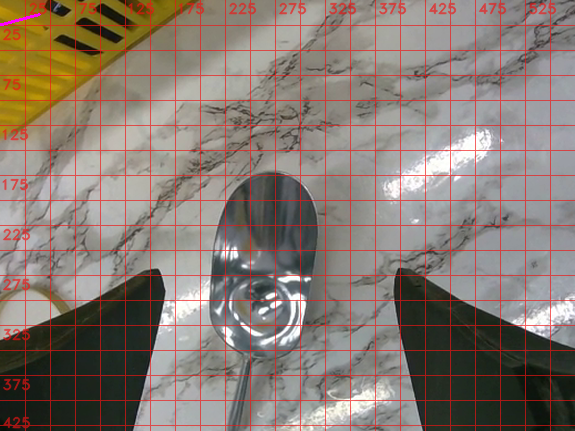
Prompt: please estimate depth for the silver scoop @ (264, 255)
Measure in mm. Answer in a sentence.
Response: That's 241 millimeters.

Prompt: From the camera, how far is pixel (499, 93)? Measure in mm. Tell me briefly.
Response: Maybe 255 millimeters.

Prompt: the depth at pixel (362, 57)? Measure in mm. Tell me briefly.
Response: Estimated at 278 millimeters.

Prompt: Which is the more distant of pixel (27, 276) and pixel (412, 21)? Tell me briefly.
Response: Pixel (27, 276).

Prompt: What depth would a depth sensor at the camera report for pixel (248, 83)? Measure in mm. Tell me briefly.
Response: Close to 299 millimeters.

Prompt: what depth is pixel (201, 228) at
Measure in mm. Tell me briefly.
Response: Close to 306 millimeters.

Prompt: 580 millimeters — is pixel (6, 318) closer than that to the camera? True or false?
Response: True

